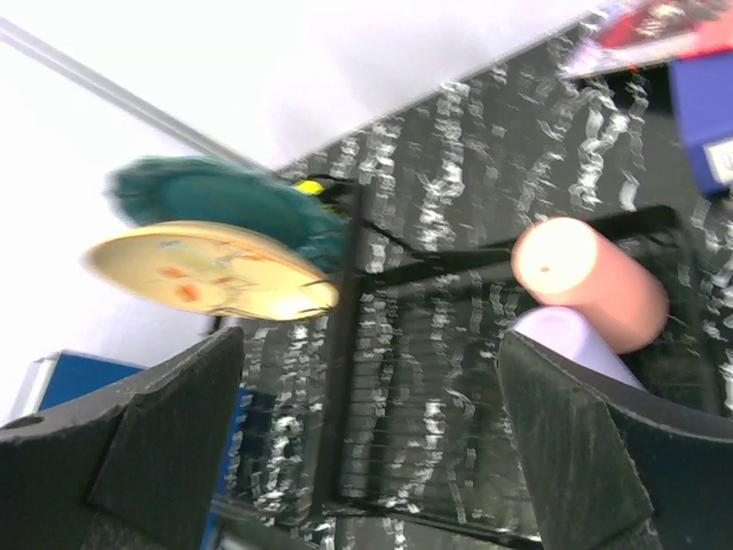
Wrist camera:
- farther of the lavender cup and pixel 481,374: Pixel 481,374
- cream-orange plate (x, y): 206,270
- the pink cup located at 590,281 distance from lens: 312 mm
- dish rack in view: Yes
